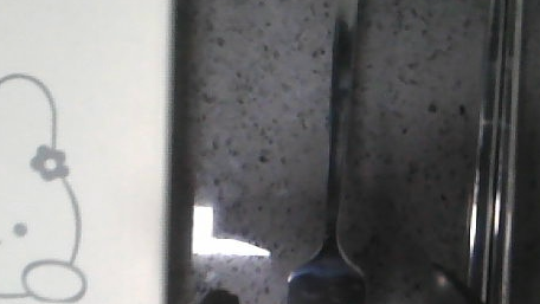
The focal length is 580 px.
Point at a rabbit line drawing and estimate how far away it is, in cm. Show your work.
Location: (14, 206)
Opposite edges: (18, 73), (18, 298)
Size in the image = 298 - 73 = 225 px
True size ≈ 7.2 cm
Depth = focal length × true size / size in the image = 580 × 7.2 / 225 = 18.6 cm
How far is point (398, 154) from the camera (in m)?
0.182
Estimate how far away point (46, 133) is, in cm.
18.6
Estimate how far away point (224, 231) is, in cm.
18.6
